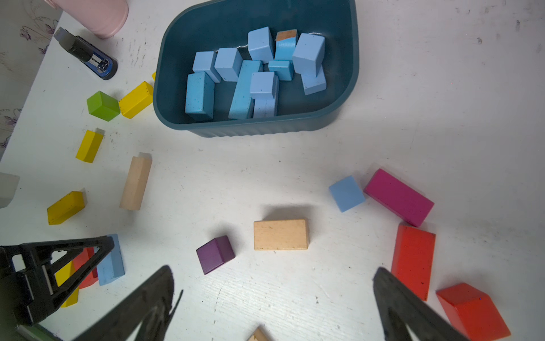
If a cover slid in from the right edge of the image, would the loose blue cube at x=346, y=194 be hidden before or after the purple cube at x=215, y=254? before
Reading the photo row by row from the top, which of the purple cube at x=215, y=254 or the loose blue cube at x=346, y=194 would you reach first? the loose blue cube
For a grab at the centre of this view, which way should the robot correct to get the pink block at x=398, y=196, left or right? right
Of the two ends of the x-interval covering the purple cube at x=215, y=254 and the loose blue cube at x=346, y=194, which, right or left, is set by the purple cube at x=215, y=254? left
